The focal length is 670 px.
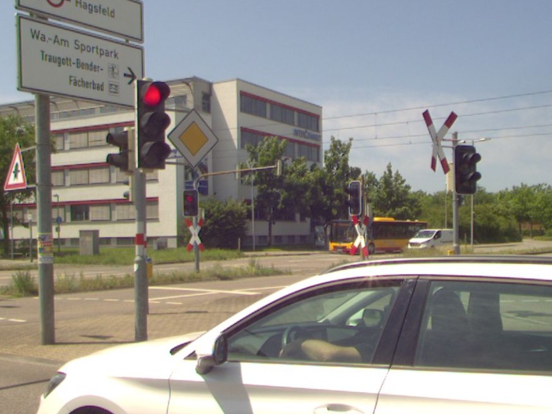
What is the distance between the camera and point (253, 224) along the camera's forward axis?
63.2 meters

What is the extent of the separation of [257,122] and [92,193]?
16.6 m

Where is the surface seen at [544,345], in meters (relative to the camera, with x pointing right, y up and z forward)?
(1.50, -0.74, 3.70)

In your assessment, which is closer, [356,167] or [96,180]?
[96,180]

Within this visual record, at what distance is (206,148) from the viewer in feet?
31.5

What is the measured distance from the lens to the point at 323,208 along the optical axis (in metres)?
65.7

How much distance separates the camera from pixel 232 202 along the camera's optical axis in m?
56.2

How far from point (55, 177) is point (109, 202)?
689 cm

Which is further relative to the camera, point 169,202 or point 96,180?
point 96,180

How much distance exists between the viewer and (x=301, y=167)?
58392 millimetres

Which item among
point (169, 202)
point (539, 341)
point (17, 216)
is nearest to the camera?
point (539, 341)

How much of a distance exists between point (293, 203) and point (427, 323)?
54.7 metres

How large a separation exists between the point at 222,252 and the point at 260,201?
11.3 m

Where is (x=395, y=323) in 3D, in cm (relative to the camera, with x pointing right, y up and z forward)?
(59, -55, 329)

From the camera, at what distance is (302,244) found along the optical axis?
67.7 meters

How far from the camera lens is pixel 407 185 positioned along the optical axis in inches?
2858

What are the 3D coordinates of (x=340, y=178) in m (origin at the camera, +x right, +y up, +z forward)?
(6.23, 2.66, 65.24)

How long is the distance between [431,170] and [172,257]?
29480 millimetres

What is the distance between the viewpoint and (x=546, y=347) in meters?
3.76

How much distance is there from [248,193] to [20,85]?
173 feet

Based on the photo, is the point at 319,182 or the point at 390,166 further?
the point at 390,166

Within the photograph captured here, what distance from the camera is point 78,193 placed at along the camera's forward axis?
61247mm

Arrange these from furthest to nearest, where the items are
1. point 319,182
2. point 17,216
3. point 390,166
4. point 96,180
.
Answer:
point 390,166 → point 319,182 → point 96,180 → point 17,216
